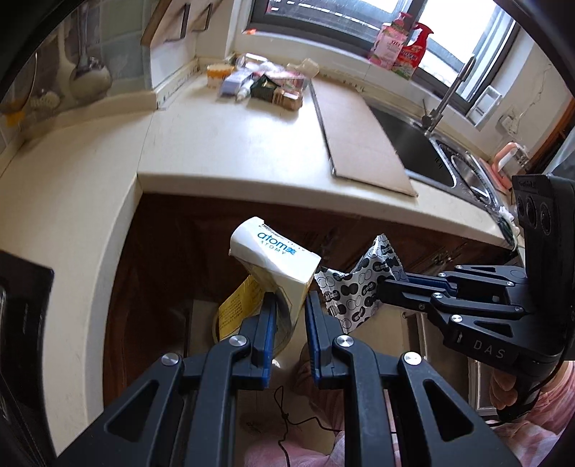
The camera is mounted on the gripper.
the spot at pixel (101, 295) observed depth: 175 mm
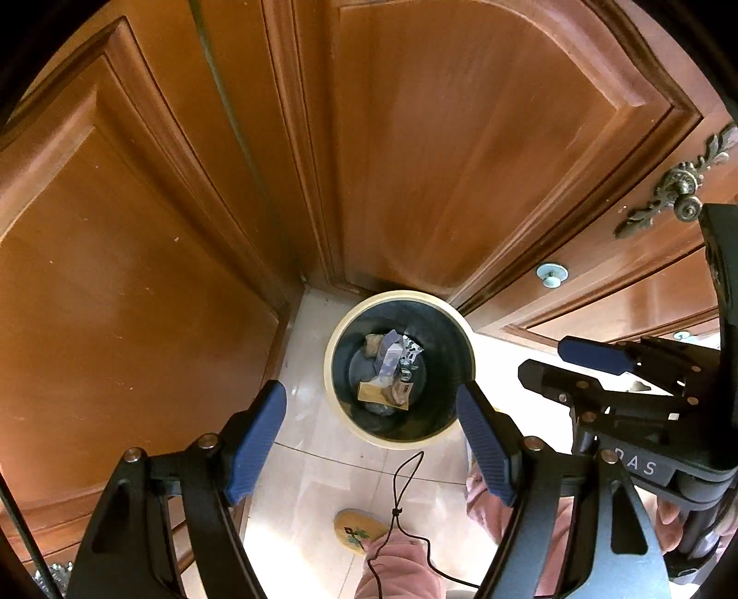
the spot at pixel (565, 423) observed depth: 605 mm
